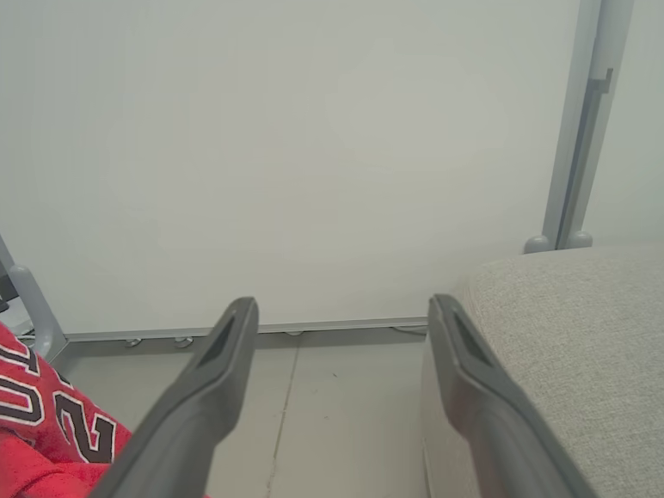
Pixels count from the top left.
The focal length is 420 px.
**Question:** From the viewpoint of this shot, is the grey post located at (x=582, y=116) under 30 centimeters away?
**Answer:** No

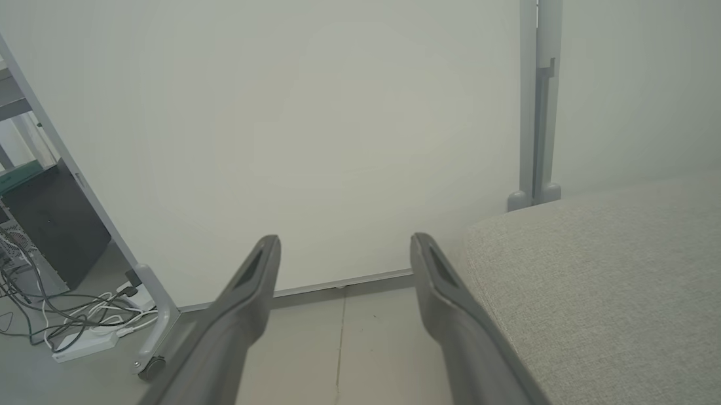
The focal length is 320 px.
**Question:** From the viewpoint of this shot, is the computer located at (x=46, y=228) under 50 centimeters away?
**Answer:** No

